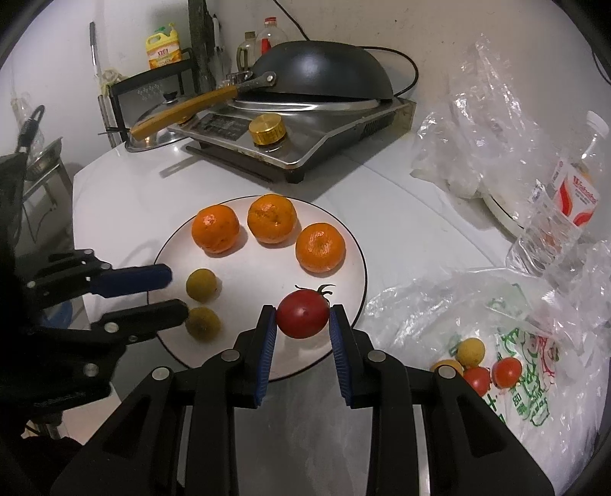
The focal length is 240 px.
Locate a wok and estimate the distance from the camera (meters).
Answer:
(325, 73), 0.297 meters

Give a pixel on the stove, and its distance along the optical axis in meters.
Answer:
(306, 141), 0.233 meters

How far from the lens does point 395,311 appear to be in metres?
0.172

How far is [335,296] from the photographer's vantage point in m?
0.183

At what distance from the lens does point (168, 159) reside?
38.2 cm

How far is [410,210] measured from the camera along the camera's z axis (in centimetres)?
27.3

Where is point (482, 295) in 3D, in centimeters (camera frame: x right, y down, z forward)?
(15.5, 4.0, 15.5)

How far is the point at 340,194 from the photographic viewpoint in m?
0.291

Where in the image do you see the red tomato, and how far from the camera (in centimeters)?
(303,313), 11.2 centimeters

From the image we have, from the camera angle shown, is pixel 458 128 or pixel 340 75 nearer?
pixel 458 128

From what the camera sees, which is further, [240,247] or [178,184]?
[178,184]

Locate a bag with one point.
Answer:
(535, 363)

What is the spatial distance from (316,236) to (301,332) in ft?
0.291

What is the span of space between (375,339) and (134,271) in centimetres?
17.7

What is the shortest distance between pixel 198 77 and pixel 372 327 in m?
1.090

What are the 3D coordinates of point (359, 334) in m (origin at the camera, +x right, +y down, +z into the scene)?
(0.025, 0.038, 0.097)

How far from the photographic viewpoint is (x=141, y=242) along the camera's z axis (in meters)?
0.237

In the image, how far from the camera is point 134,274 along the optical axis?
12.3 centimetres

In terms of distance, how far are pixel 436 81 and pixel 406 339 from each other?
0.548m

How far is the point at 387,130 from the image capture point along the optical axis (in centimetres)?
46.3

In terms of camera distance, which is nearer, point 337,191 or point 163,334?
point 163,334

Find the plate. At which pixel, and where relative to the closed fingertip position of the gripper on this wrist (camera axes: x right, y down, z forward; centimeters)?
(355, 244), offset (4.3, -4.0, 6.0)

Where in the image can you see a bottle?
(561, 214)
